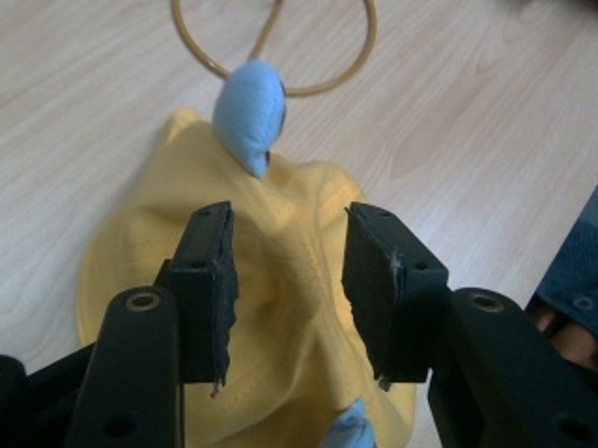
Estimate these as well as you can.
**Can the hand, opened 10 mm, get around the light blue ear at x=251, y=103? Return a boolean.**
False

**Can you tell how far the light blue ear at x=251, y=103 is from the camera?**
123 mm

